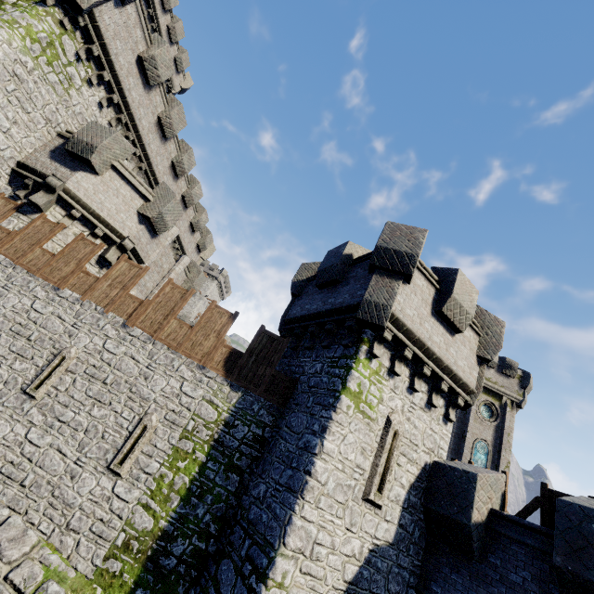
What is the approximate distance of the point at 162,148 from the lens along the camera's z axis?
61.6 feet

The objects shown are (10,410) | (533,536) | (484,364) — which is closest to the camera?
(533,536)

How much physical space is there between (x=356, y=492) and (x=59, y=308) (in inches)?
433

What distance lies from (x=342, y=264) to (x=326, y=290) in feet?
4.01

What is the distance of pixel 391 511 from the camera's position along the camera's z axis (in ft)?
26.3

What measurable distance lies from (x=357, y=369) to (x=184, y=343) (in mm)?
5803

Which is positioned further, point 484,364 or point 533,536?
point 484,364

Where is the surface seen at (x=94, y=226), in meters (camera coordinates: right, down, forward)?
(-9.06, -3.13, 13.27)

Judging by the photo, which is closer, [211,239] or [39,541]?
[39,541]

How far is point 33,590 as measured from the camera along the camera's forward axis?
22.6 feet

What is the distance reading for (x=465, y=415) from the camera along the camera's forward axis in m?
29.6

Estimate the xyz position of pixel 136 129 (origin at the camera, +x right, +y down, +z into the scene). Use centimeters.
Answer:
(-885, -926, 1642)

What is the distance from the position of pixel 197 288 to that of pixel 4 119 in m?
12.3

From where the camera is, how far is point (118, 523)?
777 cm

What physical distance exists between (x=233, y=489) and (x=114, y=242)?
11643mm

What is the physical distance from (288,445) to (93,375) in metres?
6.49

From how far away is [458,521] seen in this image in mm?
7633

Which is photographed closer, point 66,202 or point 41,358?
point 41,358

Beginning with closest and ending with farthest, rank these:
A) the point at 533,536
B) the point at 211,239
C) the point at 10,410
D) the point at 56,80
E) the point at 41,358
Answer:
the point at 533,536 < the point at 10,410 < the point at 41,358 < the point at 56,80 < the point at 211,239

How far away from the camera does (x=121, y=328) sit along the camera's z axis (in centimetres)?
1012

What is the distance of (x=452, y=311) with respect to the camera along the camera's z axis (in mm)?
9805

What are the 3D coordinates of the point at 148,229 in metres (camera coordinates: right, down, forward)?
(-7.35, -3.34, 14.74)

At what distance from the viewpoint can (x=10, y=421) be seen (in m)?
8.55
